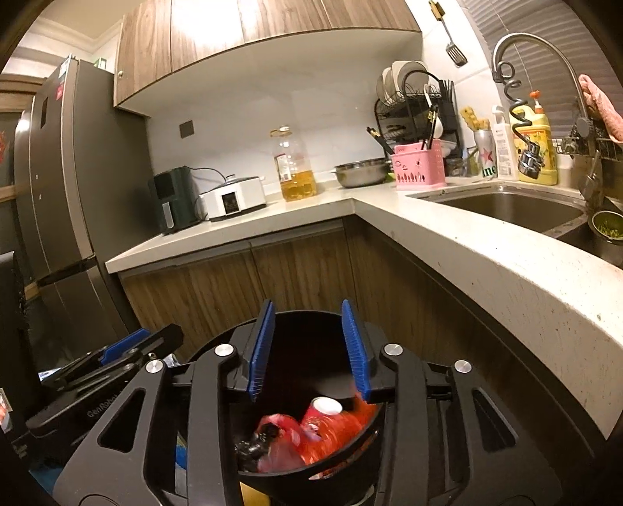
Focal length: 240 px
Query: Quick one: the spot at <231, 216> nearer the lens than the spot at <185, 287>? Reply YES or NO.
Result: NO.
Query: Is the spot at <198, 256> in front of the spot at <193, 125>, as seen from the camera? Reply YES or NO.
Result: YES.
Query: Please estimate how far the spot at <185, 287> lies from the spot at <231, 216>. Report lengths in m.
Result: About 0.343 metres.
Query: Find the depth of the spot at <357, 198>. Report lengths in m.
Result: About 0.620 metres.
